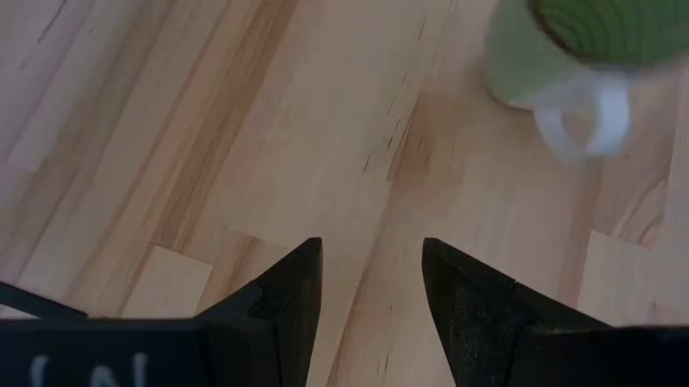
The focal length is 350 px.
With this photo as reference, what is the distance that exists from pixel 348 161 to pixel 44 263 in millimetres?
210

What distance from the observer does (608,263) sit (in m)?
0.23

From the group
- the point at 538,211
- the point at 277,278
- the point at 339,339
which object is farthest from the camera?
the point at 538,211

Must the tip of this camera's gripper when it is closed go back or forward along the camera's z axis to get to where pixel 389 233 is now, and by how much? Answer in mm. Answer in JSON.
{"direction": "forward", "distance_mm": 124}

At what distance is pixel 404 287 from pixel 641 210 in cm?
17.7

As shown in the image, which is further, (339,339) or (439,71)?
(439,71)

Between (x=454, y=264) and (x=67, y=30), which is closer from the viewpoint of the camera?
(x=454, y=264)

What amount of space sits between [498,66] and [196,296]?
24.2cm

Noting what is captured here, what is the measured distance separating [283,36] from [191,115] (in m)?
0.09

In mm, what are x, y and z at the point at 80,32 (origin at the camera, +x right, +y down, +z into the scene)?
(-201, -124, 259)

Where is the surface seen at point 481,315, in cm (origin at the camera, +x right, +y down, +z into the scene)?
(2.8, 2.4, 7.1)

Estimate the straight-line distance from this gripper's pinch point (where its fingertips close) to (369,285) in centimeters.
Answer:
12.3

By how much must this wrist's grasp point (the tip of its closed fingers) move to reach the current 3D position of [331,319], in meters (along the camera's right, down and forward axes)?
(-0.020, 0.059, 0.112)

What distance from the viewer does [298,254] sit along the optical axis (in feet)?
0.30

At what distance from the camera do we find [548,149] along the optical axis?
0.25 m

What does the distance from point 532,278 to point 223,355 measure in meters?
0.24

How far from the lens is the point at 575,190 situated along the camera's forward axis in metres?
0.24

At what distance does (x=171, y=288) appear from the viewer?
0.731 ft

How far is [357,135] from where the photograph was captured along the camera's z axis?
0.813 feet

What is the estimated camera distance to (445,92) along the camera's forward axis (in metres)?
0.26

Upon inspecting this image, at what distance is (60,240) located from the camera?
0.746ft

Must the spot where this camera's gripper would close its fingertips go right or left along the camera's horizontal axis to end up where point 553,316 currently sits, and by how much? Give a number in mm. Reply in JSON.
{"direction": "right", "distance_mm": 27}

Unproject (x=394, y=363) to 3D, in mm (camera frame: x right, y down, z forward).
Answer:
(30, 105, 217)

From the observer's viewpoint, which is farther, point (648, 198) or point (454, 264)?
point (648, 198)

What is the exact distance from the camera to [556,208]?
24.1 centimetres

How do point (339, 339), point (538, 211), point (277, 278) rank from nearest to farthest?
1. point (277, 278)
2. point (339, 339)
3. point (538, 211)

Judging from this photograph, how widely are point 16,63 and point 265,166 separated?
0.657 feet
